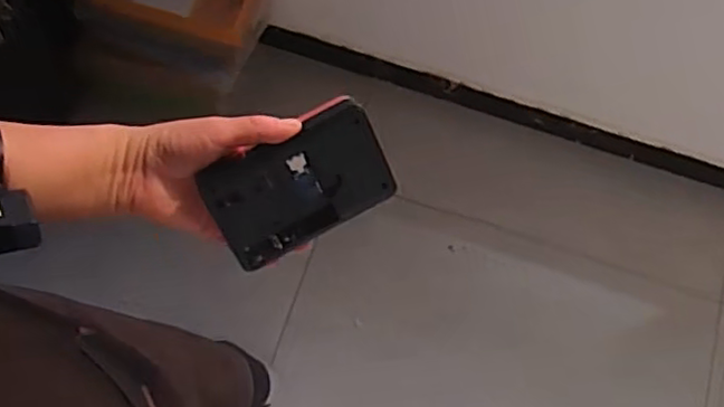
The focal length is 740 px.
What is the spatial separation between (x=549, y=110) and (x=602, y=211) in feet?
0.679

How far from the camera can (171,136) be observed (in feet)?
1.500

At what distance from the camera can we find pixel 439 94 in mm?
1424

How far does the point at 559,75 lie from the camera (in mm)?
1256

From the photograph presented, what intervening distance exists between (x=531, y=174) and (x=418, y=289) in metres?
0.304

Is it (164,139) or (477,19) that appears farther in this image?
(477,19)

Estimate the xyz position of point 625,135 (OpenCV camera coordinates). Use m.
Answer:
(0.476, -0.122, 1.349)

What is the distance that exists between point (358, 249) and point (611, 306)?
121.5cm

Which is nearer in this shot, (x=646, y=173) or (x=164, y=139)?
(x=164, y=139)

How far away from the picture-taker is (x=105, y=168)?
17.62 inches

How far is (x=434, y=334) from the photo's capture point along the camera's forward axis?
126.8cm

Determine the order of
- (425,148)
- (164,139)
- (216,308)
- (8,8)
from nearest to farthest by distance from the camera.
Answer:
(164,139), (8,8), (216,308), (425,148)

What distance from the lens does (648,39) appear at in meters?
1.114

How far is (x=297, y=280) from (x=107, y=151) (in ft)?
2.891

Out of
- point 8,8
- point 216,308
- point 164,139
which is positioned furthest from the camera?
point 216,308

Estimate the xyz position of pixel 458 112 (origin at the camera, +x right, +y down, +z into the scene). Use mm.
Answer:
(186, -175, 1433)

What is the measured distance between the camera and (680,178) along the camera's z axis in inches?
54.30

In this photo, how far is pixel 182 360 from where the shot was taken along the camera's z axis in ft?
2.207

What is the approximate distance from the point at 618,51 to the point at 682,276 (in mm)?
420

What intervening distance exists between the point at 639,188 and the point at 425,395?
548mm

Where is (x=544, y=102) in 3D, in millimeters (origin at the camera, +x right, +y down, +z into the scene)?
(328, -181, 1337)

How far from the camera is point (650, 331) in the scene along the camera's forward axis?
7.128 feet
